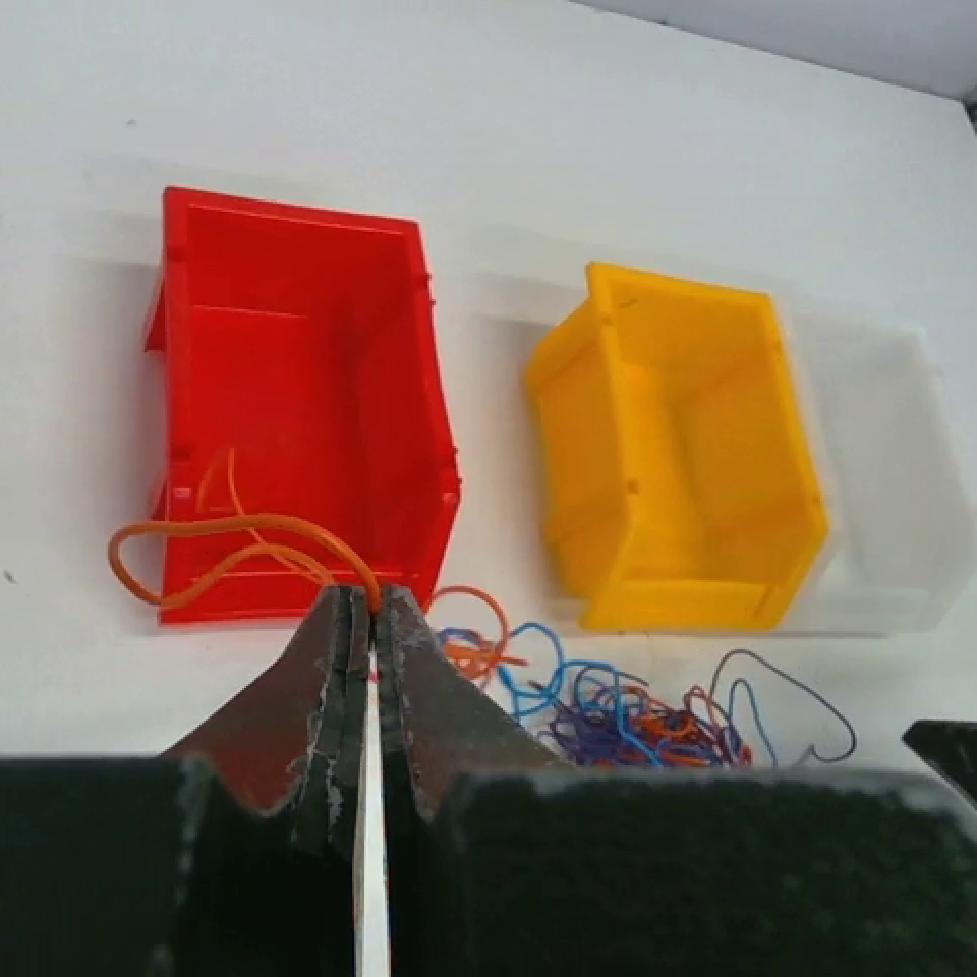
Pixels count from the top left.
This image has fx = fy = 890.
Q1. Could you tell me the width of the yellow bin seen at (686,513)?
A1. I'd estimate 13.3 cm.

